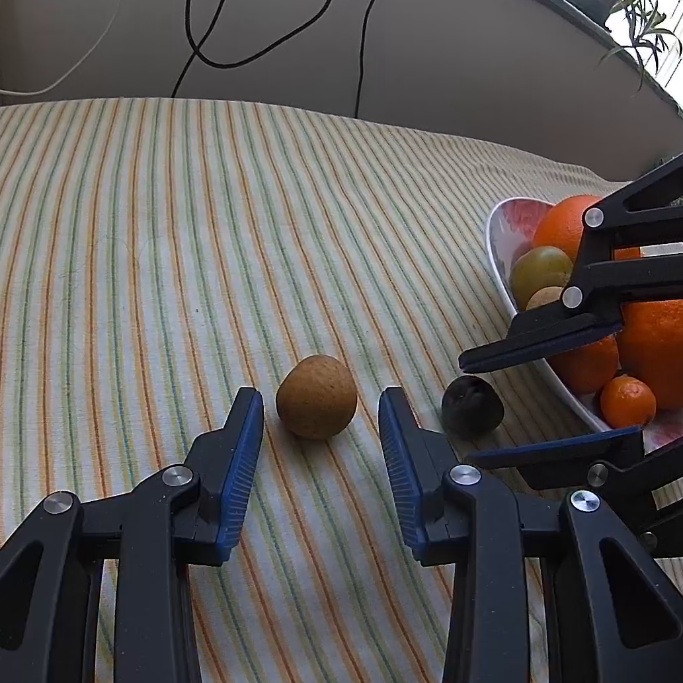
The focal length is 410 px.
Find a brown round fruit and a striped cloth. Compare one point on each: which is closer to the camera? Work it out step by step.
Brown round fruit: at (317, 397), depth ≈ 11.8 cm
Striped cloth: at (98, 266), depth ≈ 14.6 cm
Depths: 11.8 < 14.6
Answer: brown round fruit
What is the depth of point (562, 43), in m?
0.414
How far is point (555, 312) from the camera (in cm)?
11.7
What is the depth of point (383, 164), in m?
0.254
